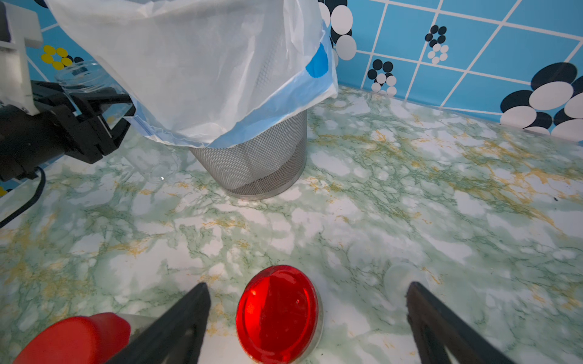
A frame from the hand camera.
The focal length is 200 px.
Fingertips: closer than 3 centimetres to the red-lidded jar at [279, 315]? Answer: no
